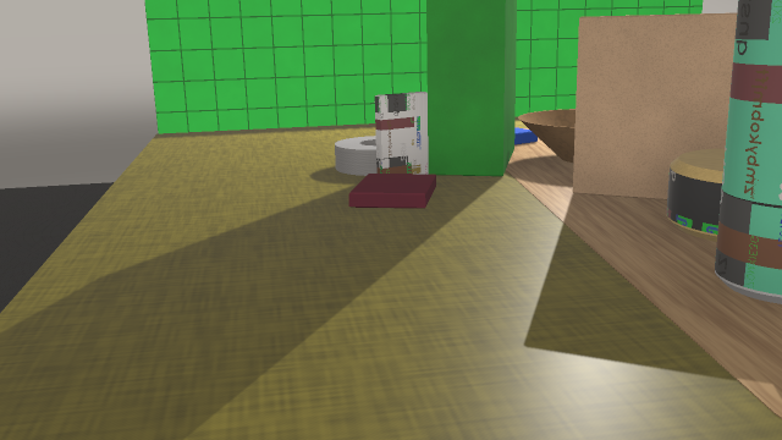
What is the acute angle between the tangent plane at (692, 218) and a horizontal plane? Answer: 90°.
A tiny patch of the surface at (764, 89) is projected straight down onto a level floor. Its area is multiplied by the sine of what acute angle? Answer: 0°.
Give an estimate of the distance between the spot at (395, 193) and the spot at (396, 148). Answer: 8.5 centimeters.
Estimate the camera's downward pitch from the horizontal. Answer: 15°.
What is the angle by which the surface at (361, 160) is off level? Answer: 90°.
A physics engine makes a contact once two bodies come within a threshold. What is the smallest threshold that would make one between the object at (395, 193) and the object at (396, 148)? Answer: 1.7 centimeters.
